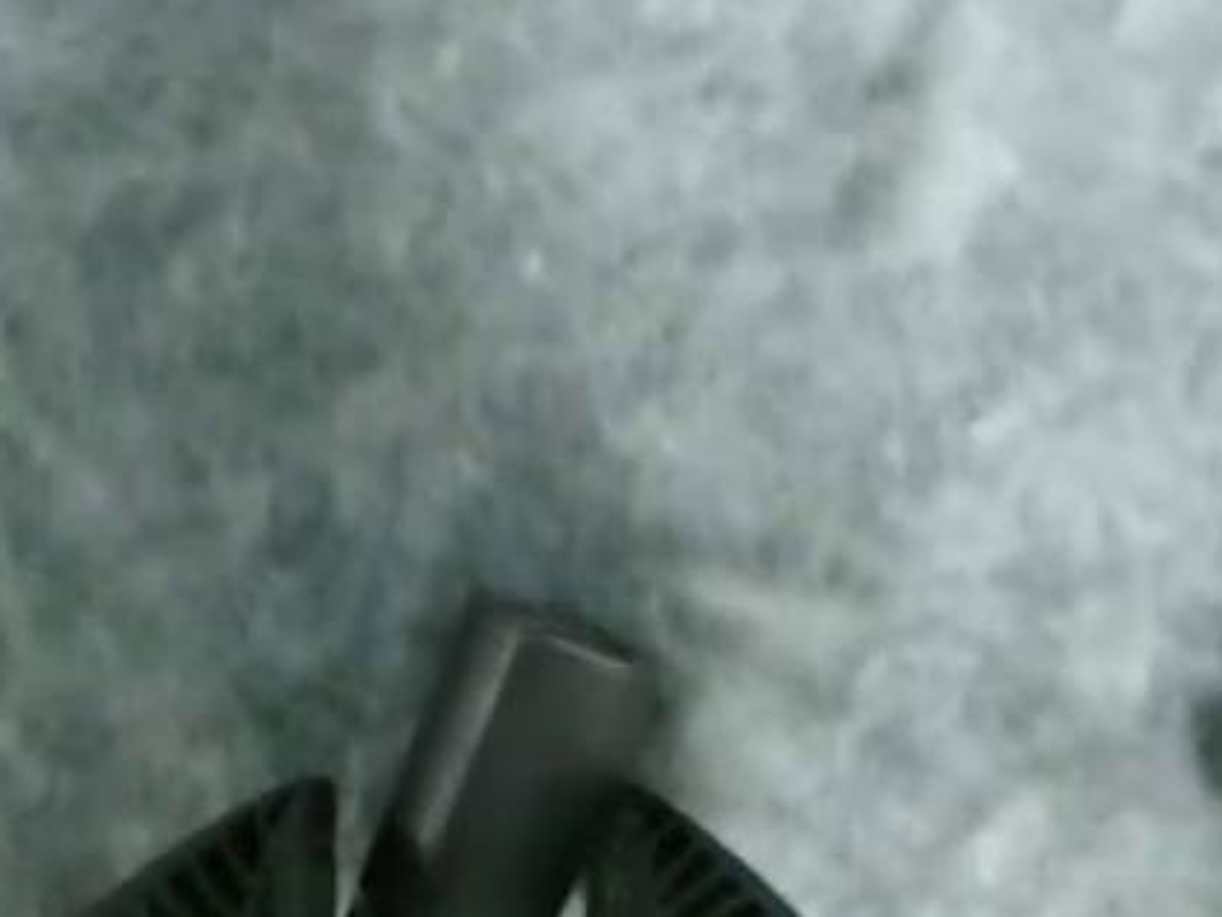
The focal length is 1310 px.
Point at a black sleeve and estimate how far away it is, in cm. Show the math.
Location: (494, 793)
Edges: (402, 777), (585, 851)
Size in pixels = √((585 − 402)² + (851 − 777)²) = 197 px
True size ≈ 1.7 cm
Depth = focal length × true size / size in pixels = 1310 × 1.7 / 197 = 11.3 cm
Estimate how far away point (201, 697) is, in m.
0.12
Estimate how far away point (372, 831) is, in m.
0.12
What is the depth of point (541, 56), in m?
0.12
